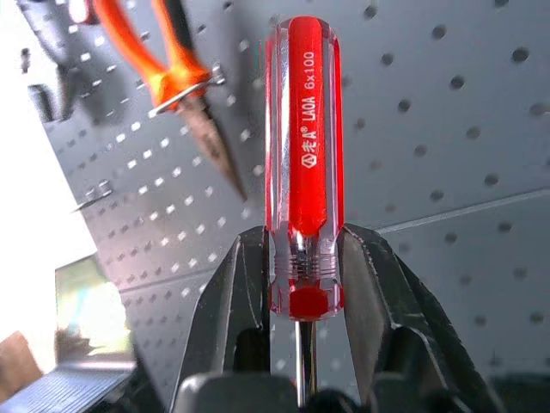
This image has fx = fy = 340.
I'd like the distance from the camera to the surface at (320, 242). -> ~9.8 centimetres
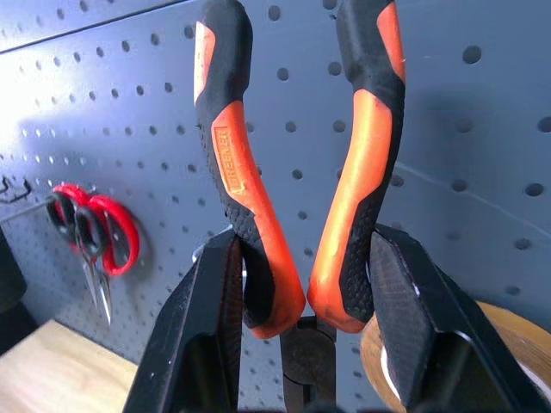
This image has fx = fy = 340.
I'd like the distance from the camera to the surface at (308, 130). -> ~16.3 centimetres
